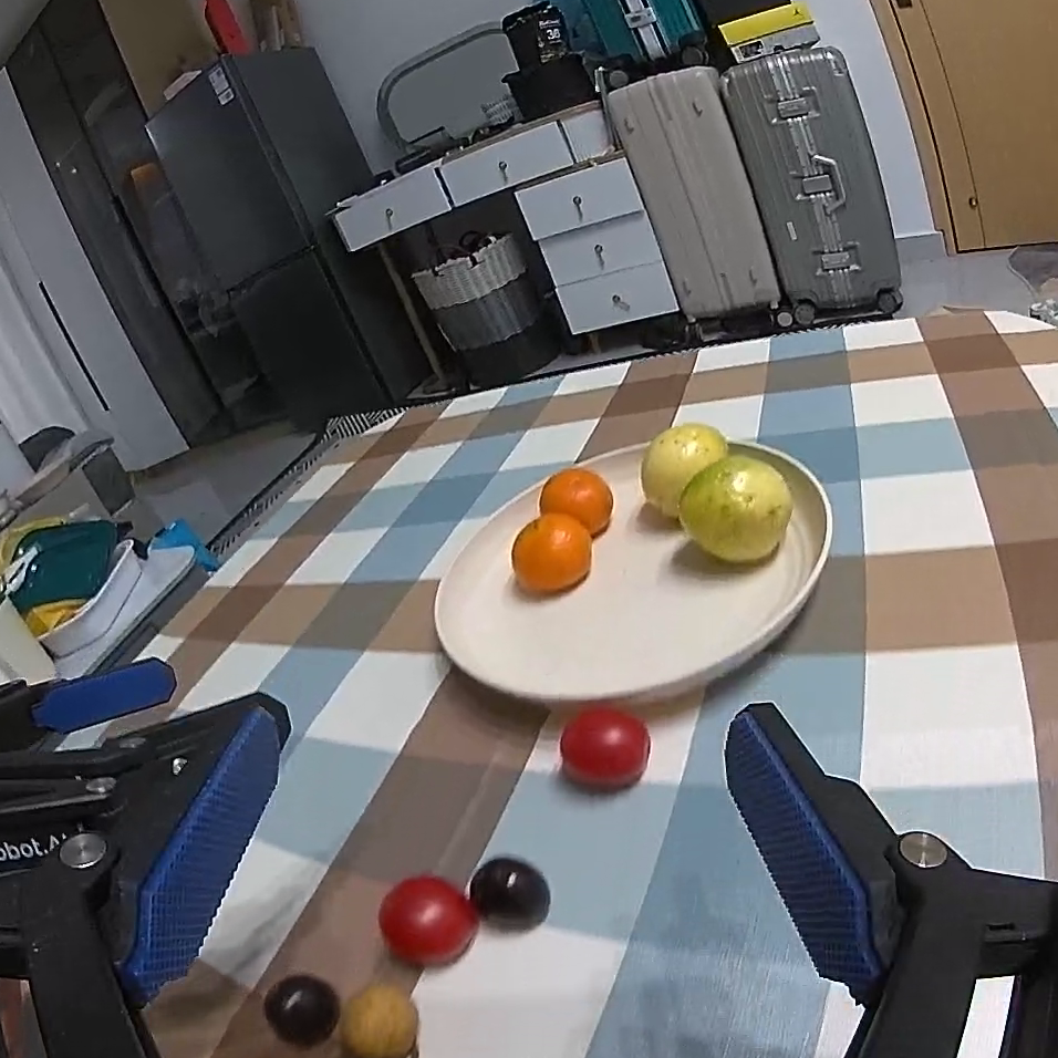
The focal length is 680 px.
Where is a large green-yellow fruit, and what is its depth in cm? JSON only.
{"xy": [676, 453], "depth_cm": 34.4}
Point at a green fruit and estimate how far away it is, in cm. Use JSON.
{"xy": [737, 502], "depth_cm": 28.8}
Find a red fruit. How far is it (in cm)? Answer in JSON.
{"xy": [424, 916], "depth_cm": 19.5}
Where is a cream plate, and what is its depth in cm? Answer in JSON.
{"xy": [664, 618], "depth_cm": 30.9}
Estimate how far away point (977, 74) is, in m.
1.680
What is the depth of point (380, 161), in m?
2.658
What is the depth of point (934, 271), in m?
1.961
